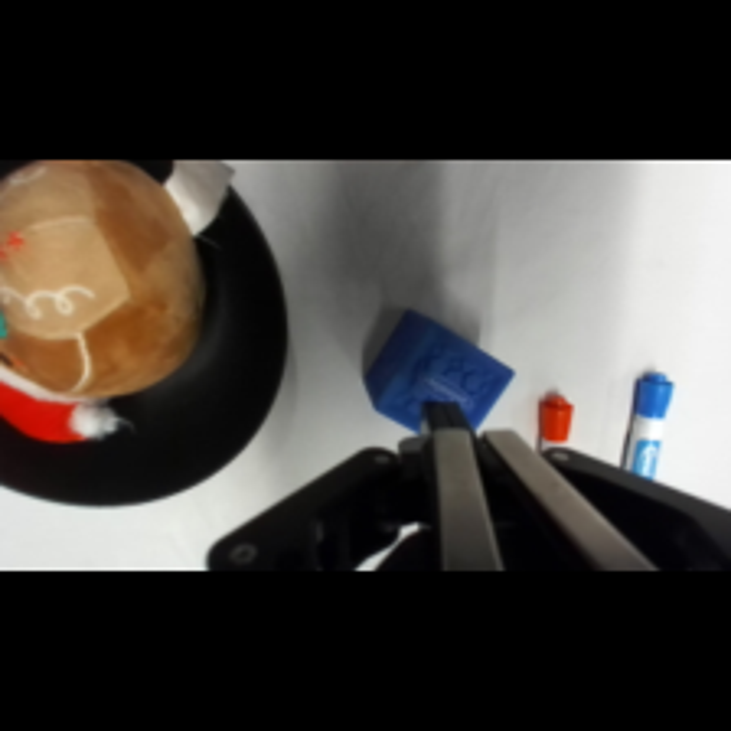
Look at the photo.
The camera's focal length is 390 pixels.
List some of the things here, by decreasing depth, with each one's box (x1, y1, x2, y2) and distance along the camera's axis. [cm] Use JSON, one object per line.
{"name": "blue marker", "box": [623, 372, 676, 480], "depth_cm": 26.8}
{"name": "red marker", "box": [542, 395, 574, 450], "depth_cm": 26.4}
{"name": "black plate", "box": [0, 193, 287, 506], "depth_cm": 22.8}
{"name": "blue cube", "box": [366, 310, 516, 434], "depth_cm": 20.5}
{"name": "brown plush toy", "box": [0, 160, 206, 441], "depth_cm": 15.1}

